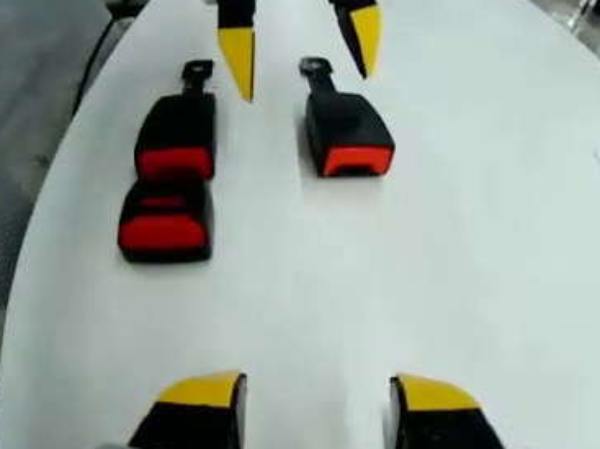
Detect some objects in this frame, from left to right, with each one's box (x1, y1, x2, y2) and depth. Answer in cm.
1. black seat belt buckle: [118, 178, 213, 265]; 16.0 cm
2. black seat belt buckle: [134, 60, 216, 180]; 18.8 cm
3. black seat belt buckle: [299, 57, 396, 178]; 20.7 cm

